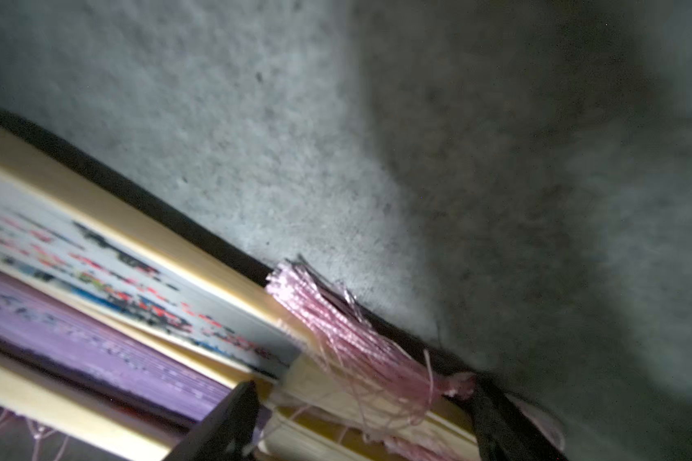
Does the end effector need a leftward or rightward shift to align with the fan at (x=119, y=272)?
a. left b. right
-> a.
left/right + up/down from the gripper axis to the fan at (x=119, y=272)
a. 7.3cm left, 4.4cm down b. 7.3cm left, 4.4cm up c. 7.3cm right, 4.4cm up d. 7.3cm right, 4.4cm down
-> b.
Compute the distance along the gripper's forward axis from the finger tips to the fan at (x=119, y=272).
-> 0.6cm
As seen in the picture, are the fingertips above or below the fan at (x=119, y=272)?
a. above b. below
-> b.
